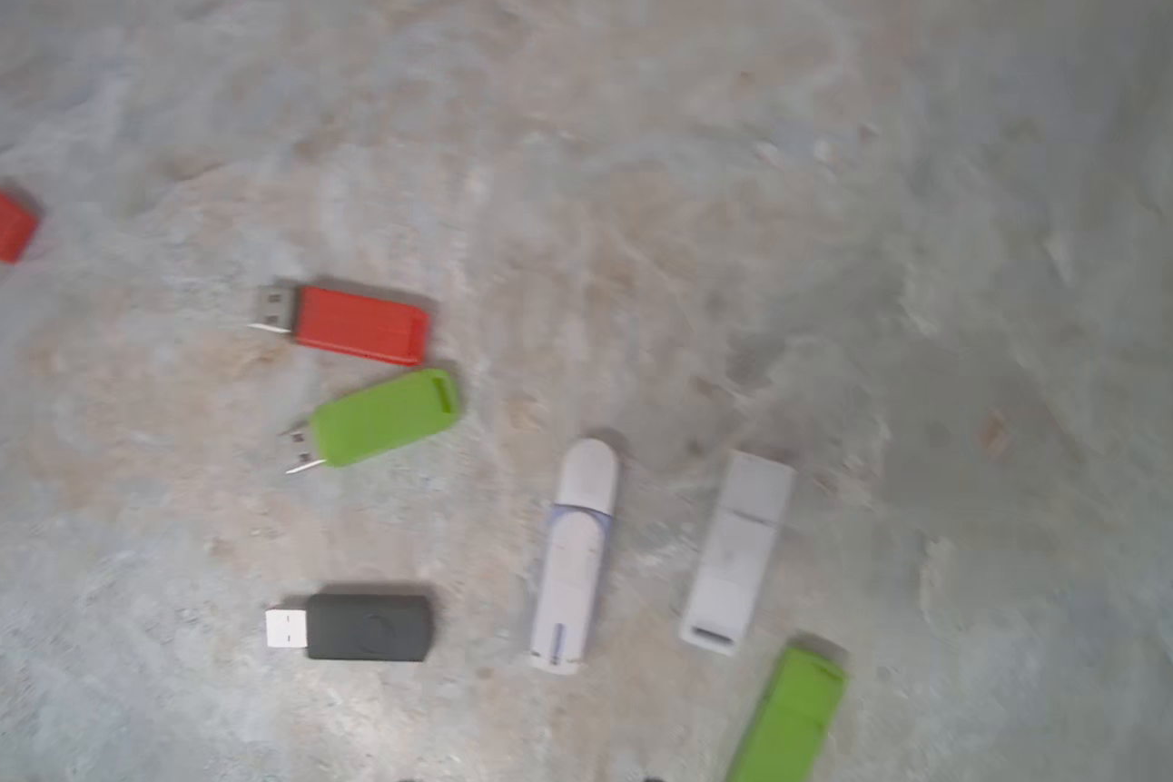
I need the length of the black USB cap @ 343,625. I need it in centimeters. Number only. 5.4
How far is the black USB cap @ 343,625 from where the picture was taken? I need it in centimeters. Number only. 19.6
